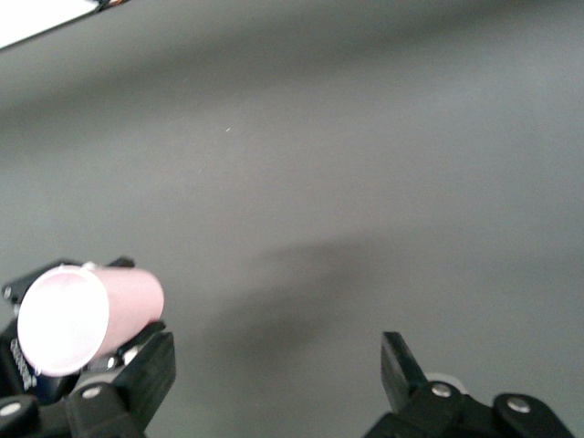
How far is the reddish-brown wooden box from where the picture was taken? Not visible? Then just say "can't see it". can't see it
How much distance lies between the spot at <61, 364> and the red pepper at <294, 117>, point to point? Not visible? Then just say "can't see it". can't see it
Are the camera and the spot at <453, 213> less than 20 cm apart? True or false? False
what is distance of the spot at <121, 289> to the camera About 28.0 cm
